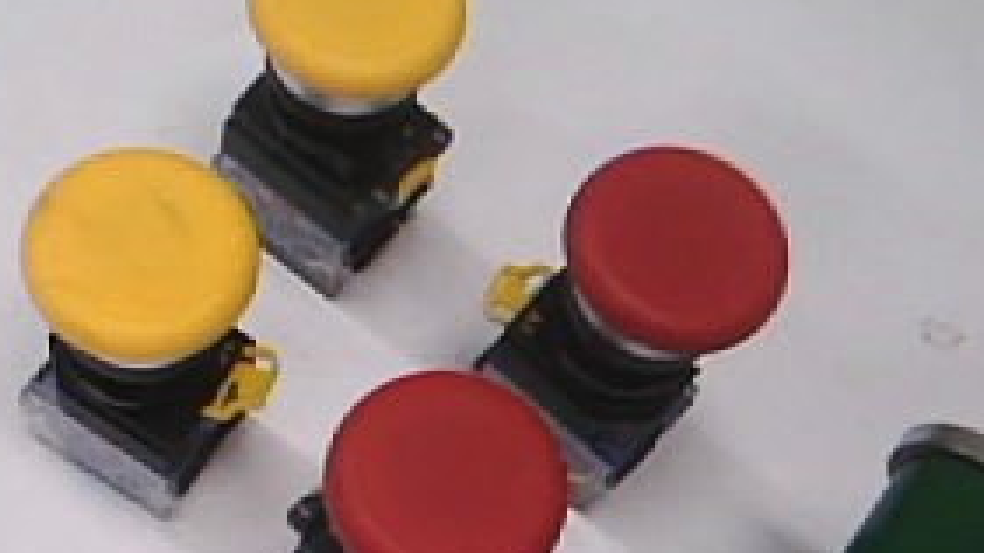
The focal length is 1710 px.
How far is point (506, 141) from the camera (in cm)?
37.4
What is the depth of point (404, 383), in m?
0.267
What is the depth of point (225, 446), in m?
0.340
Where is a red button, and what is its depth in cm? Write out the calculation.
Location: (449, 484)
Opposite edges: (323, 488), (565, 488)
Apparent size = 565 - 323 = 242 px
Actual size ≈ 3.7 cm
Distance from the camera = focal length × actual size / apparent size = 1710 × 3.7 / 242 = 26.1 cm
